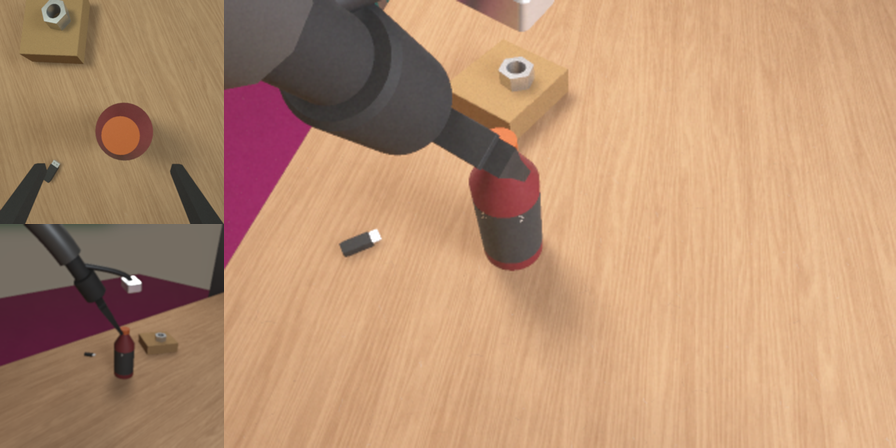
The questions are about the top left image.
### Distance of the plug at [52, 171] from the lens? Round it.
28 centimeters

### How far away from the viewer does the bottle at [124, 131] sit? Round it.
12 centimeters

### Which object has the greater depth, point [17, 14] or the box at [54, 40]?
point [17, 14]

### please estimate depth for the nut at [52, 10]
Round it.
26 centimeters

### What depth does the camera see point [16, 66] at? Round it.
31 centimeters

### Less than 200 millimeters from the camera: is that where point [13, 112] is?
no

